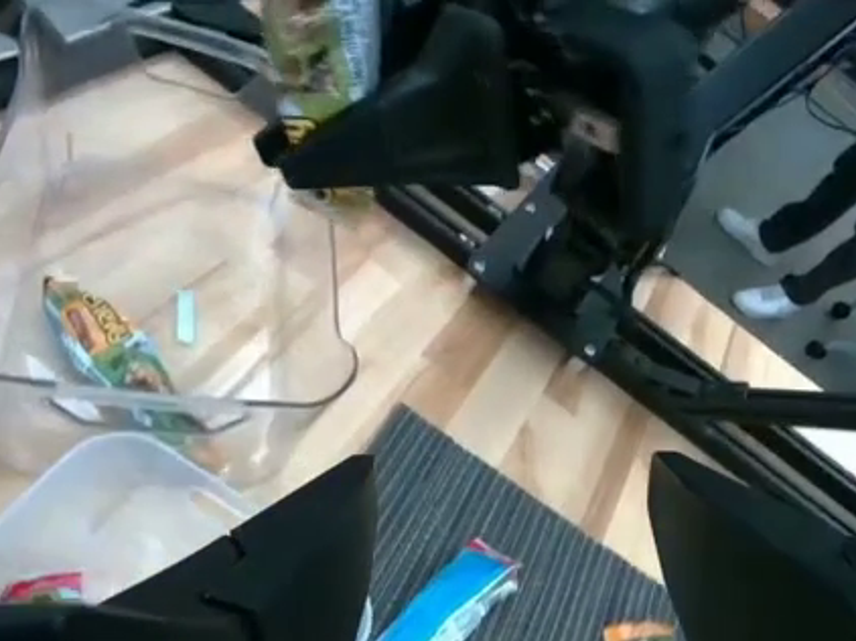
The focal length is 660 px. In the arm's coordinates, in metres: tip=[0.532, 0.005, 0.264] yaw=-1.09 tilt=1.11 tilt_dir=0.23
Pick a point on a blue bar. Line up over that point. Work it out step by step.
Blue bar: pixel (437, 617)
Spot straight below the gripper: below the image
Error right in the image ≈ 0.095 m
Error up in the image ≈ 0.071 m
Image right, in the arm's axes = (cos(yaw), sin(yaw)) = (cos(-1.09), sin(-1.09)) = (0.462, -0.887)
Image up, in the arm's axes = (-sin(yaw), cos(yaw)) = (0.887, 0.462)
Move = error right × image right + error up × image up = 0.095 × (0.462, -0.887) + 0.071 × (0.887, 0.462) = (0.107, -0.051) m
New position = tip + move = (0.532, 0.005) + (0.107, -0.051) = (0.639, -0.046) m
Length of the move = √(0.107² + (-0.051)²) = 0.119 m
Lined up before moving (within 0.02 m)? 0.119 ≥ 0.02, so no
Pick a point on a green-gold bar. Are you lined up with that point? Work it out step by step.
Green-gold bar: pixel (112, 353)
Spot straight below the gripper: below the image
Error right in the image ≈ -0.103 m
Error up in the image ≈ 0.180 m
Image right, in the arm's axes = (cos(yaw), sin(yaw)) = (cos(-1.09), sin(-1.09)) = (0.462, -0.887)
Image up, in the arm's axes = (-sin(yaw), cos(yaw)) = (0.887, 0.462)
Move = error right × image right + error up × image up = -0.103 × (0.462, -0.887) + 0.180 × (0.887, 0.462) = (0.112, 0.175) m
New position = tip + move = (0.532, 0.005) + (0.112, 0.175) = (0.644, 0.180) m
Length of the move = √(0.112² + 0.175²) = 0.208 m
Lined up (within 0.02 m)? 0.208 ≥ 0.02, so no
